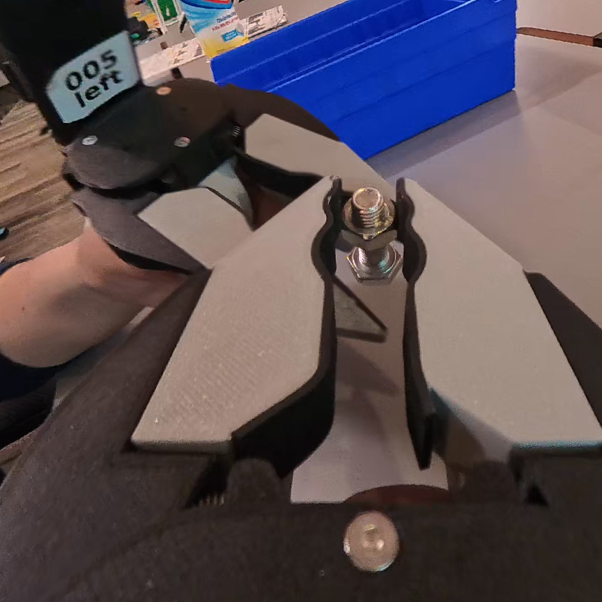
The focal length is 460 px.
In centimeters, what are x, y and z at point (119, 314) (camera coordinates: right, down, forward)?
(-12.0, 0.3, 34.6)

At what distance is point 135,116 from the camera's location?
206mm

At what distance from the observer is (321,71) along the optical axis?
35.1 cm

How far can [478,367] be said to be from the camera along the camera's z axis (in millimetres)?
73

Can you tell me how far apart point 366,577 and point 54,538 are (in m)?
0.04

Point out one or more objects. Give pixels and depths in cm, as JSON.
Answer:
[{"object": "steel nut", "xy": [367, 232], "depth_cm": 13.2}, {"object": "empty blue bin", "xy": [373, 64], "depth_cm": 35.6}]

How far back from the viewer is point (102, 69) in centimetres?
19.2

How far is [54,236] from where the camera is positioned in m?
2.64

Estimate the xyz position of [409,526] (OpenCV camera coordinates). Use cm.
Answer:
(1.3, 2.4, 5.5)

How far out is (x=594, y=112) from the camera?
1.108 feet

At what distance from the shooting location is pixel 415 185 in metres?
0.12

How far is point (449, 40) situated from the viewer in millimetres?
358

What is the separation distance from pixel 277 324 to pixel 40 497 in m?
0.04
